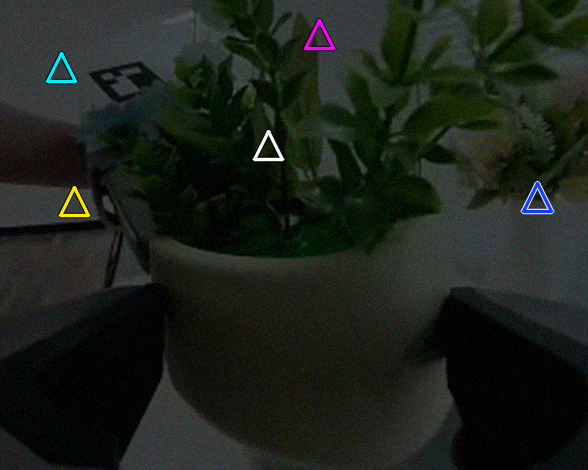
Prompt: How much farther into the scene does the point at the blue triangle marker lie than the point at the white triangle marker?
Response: About 24.6 centimeters.

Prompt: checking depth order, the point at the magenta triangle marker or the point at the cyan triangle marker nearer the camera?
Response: The point at the magenta triangle marker.

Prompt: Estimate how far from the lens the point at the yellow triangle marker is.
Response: About 253.3 centimeters.

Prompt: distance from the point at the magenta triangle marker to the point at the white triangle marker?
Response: About 100.0 centimeters.

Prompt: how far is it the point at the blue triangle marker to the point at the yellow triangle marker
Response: About 302.8 centimeters.

